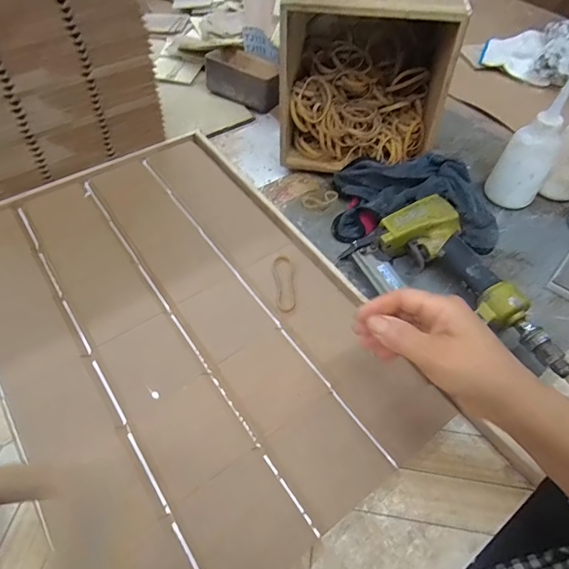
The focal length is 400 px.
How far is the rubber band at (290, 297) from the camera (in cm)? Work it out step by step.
Endpoints: (281, 255), (288, 313)
Physical size ≈ 6.6 cm
Size in the image = √((288 - 281)² + (313 - 255)²) = 58 px
Distance from the camera = focal length · physical size / size in the image = 400 · 6.6 / 58 = 45.5 cm
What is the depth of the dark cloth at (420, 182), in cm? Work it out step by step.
Endpoints: (332, 221), (499, 236)
Physical size ≈ 21.1 cm
Size in the image = √((499 - 332)² + (236 - 221)²) = 168 px
Distance from the camera = focal length · physical size / size in the image = 400 · 21.1 / 168 = 50.2 cm
